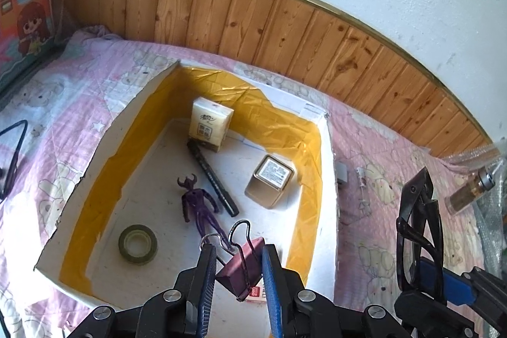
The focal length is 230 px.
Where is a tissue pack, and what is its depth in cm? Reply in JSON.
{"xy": [210, 124], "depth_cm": 31.9}
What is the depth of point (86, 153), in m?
0.303
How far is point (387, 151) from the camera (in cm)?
51.4
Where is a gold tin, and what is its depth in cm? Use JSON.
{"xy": [270, 181], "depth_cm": 29.8}
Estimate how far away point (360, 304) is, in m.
0.288
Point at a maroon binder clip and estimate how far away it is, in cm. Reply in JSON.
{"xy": [240, 271], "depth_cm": 12.1}
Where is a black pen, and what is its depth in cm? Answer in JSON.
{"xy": [212, 178], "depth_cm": 32.2}
